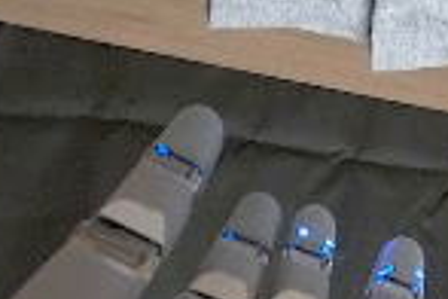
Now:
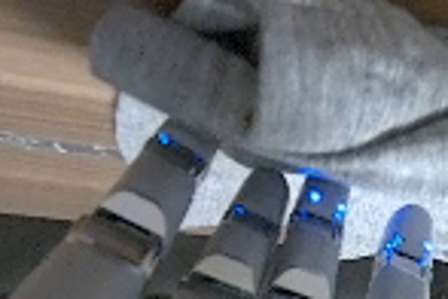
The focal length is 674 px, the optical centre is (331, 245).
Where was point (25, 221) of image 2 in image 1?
[53, 36]
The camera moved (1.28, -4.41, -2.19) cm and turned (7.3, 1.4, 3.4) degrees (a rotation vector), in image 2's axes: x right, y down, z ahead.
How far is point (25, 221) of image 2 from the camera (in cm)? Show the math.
Same point in image 1: (53, 36)
Lens distortion: small, but non-square pixels can throw off triangulation
Depth ≈ 50.0 cm
